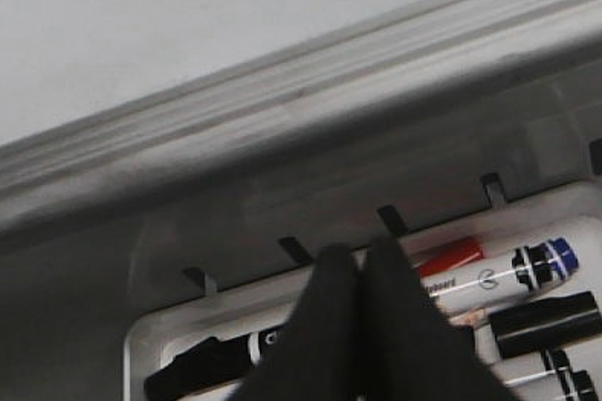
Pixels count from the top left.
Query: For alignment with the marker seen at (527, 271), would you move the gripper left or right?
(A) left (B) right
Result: B
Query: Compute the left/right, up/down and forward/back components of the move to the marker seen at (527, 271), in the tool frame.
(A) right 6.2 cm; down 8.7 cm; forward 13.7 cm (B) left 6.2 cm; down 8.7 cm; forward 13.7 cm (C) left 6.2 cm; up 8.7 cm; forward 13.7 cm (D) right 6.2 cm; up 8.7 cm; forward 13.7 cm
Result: A
